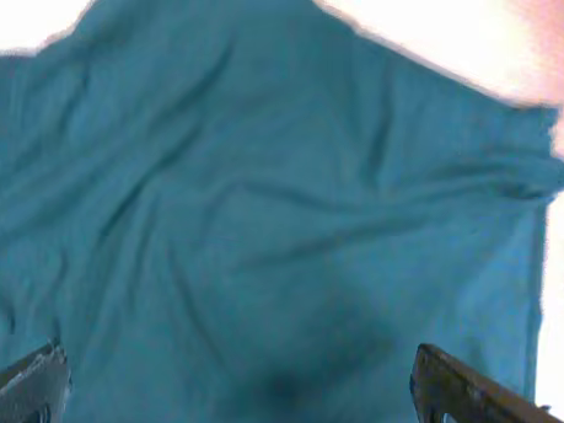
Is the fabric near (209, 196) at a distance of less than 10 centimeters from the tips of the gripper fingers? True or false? False
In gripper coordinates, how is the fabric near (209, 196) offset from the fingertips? Left by 2.8 centimeters, down by 5.0 centimeters, forward by 22.6 centimeters
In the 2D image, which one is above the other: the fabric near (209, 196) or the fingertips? The fabric near (209, 196)
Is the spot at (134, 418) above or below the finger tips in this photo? Below
